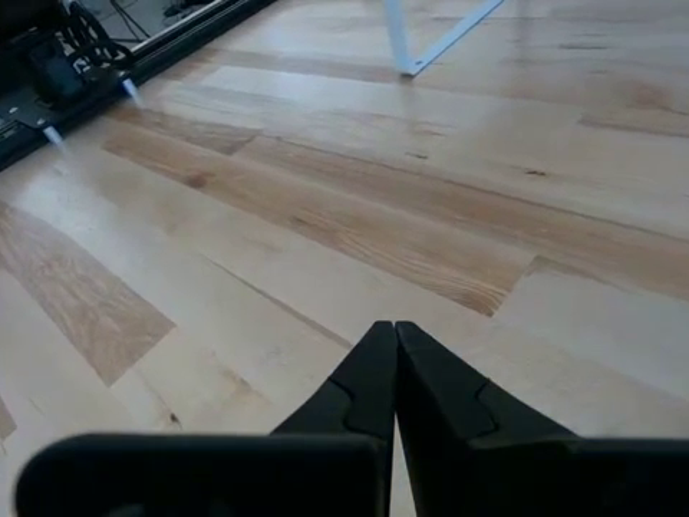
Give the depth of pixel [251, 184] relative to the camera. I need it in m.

0.346 m or so.

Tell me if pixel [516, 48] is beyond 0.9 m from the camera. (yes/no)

no

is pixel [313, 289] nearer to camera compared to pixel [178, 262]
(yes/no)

yes

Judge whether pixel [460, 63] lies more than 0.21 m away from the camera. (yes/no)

yes

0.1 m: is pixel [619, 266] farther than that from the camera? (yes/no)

yes

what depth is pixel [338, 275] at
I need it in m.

Close to 0.254 m.

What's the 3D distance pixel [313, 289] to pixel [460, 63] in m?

0.251 m

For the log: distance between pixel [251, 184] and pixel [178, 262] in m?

Around 0.081 m, point to point.

